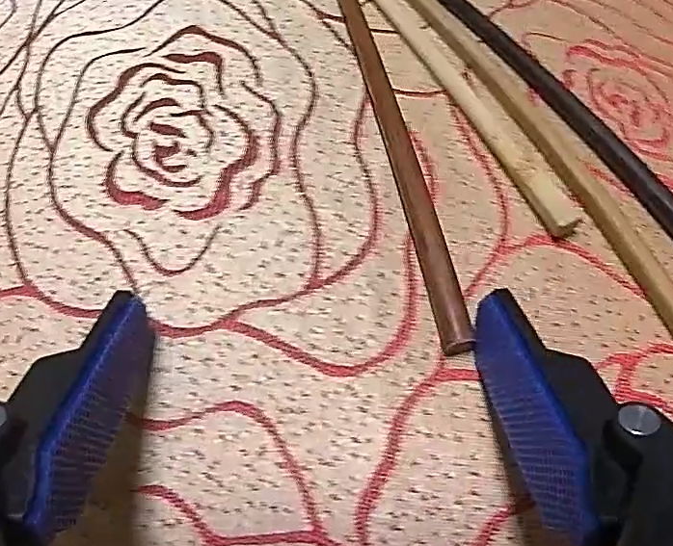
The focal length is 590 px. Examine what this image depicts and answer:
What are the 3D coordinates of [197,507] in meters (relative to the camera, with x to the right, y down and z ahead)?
(-0.026, 0.048, 0.110)

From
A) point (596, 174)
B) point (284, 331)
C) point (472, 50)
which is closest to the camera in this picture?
point (284, 331)

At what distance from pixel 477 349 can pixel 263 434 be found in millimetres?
48

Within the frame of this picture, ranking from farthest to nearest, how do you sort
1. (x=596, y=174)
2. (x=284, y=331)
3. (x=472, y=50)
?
(x=472, y=50), (x=596, y=174), (x=284, y=331)

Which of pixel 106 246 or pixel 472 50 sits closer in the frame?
pixel 106 246

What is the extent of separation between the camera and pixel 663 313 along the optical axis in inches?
5.07

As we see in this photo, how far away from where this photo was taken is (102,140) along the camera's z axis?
0.160 m

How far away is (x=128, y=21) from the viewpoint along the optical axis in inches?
7.54

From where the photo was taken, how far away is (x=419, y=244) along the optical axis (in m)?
0.141

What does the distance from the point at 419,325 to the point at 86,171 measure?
0.324 ft

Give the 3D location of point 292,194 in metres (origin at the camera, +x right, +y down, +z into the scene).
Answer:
(-0.011, -0.020, 0.150)

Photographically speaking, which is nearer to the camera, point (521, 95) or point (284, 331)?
point (284, 331)

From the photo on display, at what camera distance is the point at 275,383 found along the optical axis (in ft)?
0.407

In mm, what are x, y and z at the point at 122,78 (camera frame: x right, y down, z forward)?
(-69, -61, 175)

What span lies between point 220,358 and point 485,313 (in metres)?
0.056

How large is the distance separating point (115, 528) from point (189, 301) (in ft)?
0.179

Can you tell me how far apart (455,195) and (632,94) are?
78mm

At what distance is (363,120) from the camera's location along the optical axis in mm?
163

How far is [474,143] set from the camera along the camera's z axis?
15.9cm

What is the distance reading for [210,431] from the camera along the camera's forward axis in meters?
0.118

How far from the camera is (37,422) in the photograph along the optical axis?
79mm

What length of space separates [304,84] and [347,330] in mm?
82

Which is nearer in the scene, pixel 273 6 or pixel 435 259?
pixel 435 259
